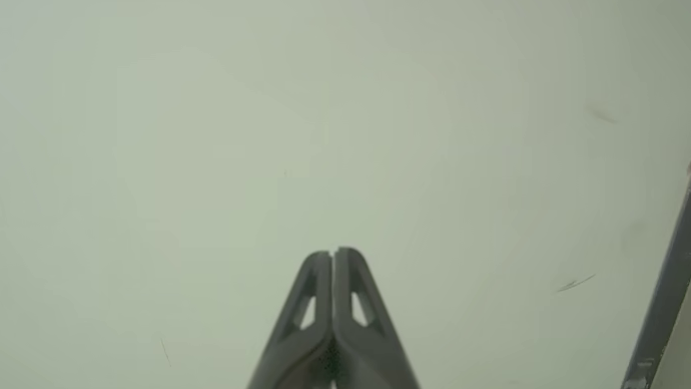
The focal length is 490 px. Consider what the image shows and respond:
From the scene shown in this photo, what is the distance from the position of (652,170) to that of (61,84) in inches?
32.98

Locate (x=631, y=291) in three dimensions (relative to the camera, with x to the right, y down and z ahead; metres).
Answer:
(0.473, 0.161, 0.833)

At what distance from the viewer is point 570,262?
0.812 metres

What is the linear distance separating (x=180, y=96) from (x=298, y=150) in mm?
176

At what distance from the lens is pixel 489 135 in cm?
73.5

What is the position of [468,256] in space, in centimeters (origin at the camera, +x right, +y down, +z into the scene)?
(19.7, 9.9, 80.6)

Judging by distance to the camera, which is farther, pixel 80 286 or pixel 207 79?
pixel 80 286

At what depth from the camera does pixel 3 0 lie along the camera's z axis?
2.089ft

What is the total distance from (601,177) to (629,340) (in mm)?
324

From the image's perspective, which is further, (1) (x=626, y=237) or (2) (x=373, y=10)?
(1) (x=626, y=237)

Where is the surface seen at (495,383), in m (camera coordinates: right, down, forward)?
(0.284, 0.354, 0.906)

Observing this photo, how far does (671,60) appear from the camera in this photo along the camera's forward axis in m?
0.705

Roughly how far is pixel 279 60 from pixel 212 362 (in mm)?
523

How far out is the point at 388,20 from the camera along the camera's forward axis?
675mm

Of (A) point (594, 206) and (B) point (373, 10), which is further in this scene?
(A) point (594, 206)

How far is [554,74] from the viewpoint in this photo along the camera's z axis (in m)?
0.708

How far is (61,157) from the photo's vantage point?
0.711 metres

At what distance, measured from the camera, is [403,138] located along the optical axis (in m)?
0.733

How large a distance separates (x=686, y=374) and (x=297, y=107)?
0.759 meters

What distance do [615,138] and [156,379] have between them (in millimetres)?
848

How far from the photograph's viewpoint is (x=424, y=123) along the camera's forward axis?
72.5 cm
